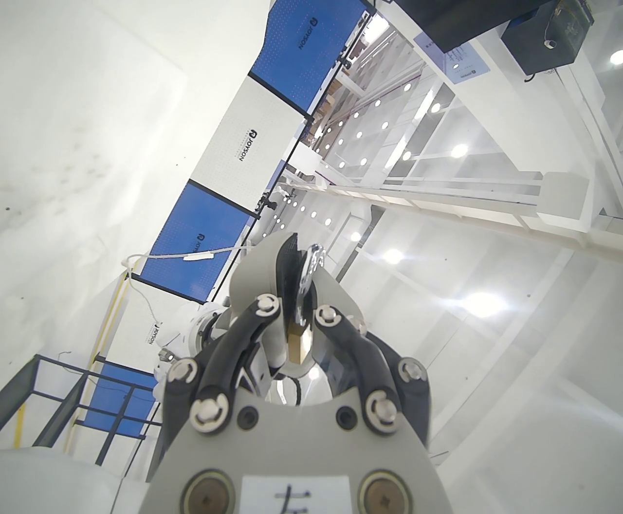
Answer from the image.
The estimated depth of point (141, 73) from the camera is 17.3 centimeters.
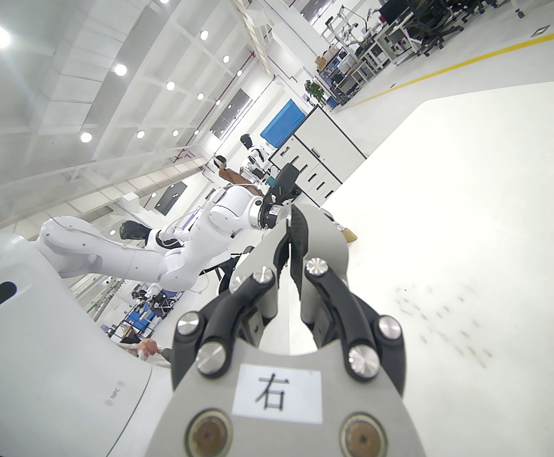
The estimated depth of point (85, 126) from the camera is 298.2 centimeters.
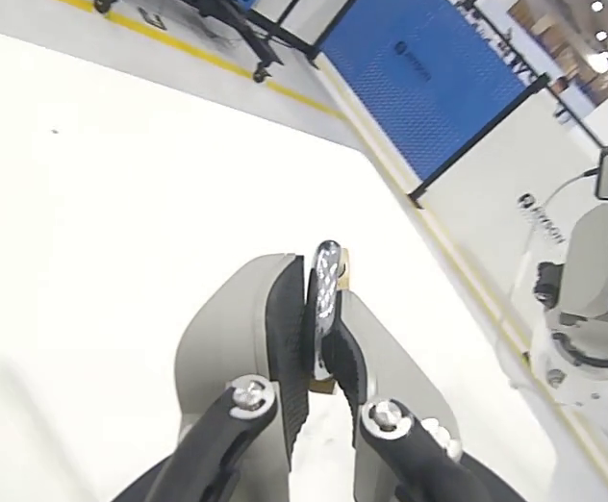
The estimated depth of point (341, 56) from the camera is 362.5 centimeters.
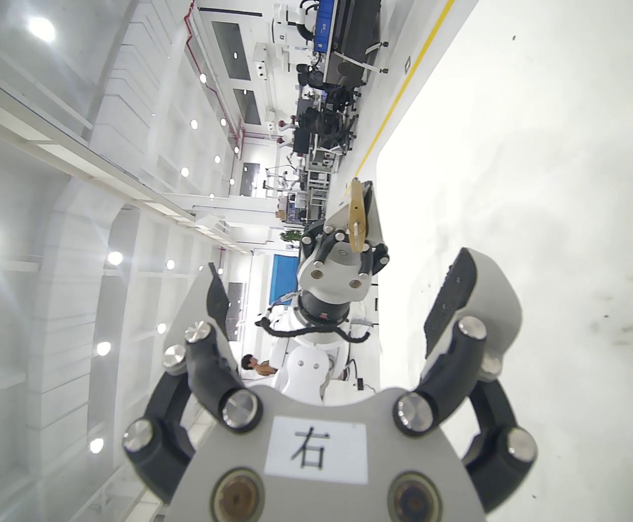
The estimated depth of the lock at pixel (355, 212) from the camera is 17.0 centimeters.
